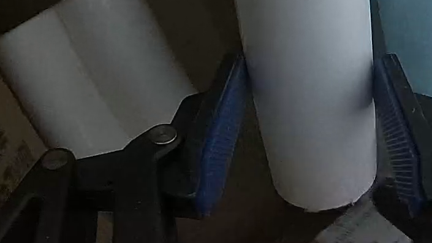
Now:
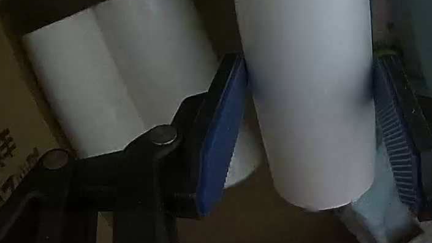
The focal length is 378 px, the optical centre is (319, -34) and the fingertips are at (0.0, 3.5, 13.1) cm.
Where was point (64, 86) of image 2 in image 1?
[35, 84]
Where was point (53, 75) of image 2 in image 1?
[24, 74]
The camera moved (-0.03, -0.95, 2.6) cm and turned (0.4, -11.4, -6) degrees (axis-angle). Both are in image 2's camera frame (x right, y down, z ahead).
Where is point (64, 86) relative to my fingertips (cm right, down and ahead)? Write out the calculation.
Match in image 1: (35, 84)
Lens distortion: too large to triangulate
Estimated depth ≈ 14.2 cm
Right of the camera ≈ -12.1 cm
Down from the camera ≈ 5.7 cm
Offset = (right, down, depth) − fingertips = (-12.1, 5.7, 14.2) − (0.0, 3.5, 13.1) = (-12.1, 2.2, 1.1) cm
Between the fingers? no
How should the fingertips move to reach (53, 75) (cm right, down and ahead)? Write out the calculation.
Match in image 1: (24, 74)
Lens distortion: too large to triangulate
Estimated depth ≈ 13.9 cm
Right of the camera ≈ -12.4 cm
Down from the camera ≈ 5.1 cm
Offset = (right, down, depth) − fingertips = (-12.4, 5.1, 13.9) − (0.0, 3.5, 13.1) = (-12.4, 1.6, 0.8) cm
Between the fingers? no
